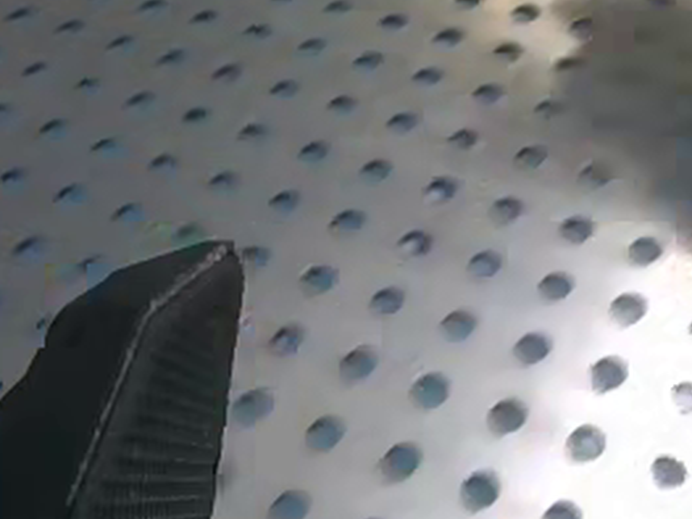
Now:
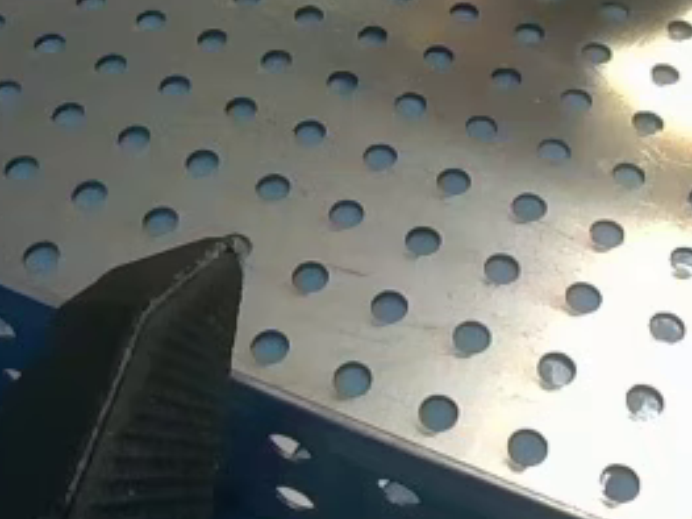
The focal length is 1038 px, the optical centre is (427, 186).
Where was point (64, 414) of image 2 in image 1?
on the gripper
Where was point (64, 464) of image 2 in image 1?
on the gripper
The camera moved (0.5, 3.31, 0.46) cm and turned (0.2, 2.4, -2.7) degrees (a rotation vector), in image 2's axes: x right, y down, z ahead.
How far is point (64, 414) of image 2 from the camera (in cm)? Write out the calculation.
In image 1: it moves with the camera, so can't triangulate
Depth ≈ 7.1 cm
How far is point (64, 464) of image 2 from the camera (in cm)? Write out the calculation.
In image 1: it moves with the camera, so can't triangulate
Depth ≈ 6.7 cm
